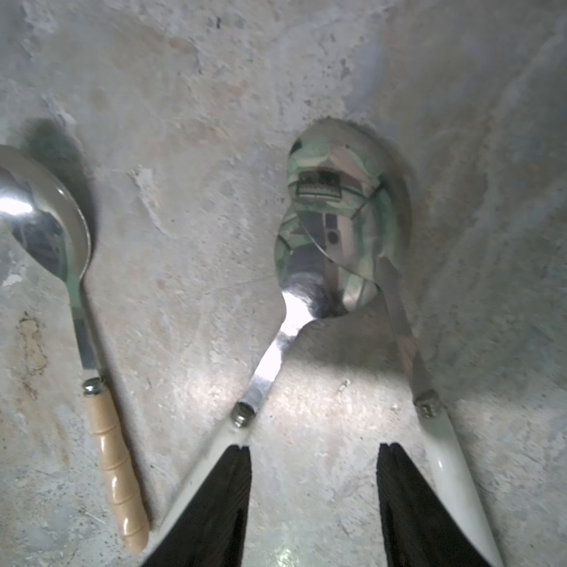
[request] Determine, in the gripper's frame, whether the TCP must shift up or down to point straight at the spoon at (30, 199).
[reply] up
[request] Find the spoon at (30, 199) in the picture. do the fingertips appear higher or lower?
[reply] lower
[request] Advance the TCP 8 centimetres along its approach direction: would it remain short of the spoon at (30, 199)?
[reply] no
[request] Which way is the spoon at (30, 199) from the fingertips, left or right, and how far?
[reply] 106 millimetres left
